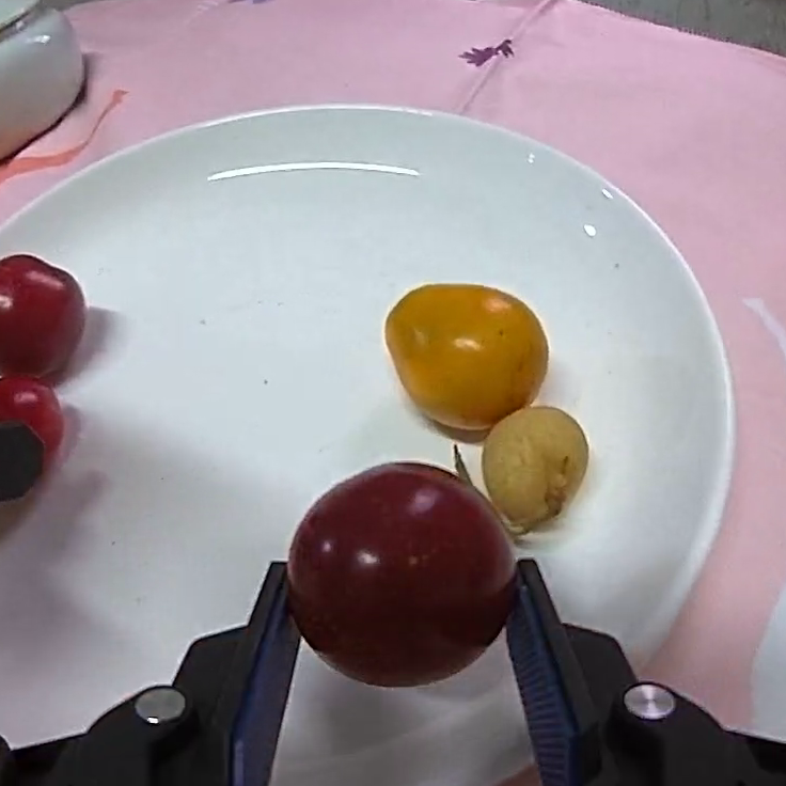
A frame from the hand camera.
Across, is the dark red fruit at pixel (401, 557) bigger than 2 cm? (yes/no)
Yes.

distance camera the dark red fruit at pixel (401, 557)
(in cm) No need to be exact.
The image puts the dark red fruit at pixel (401, 557) at a depth of 10 cm.

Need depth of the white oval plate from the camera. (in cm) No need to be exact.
The white oval plate appears at a camera distance of 23 cm.

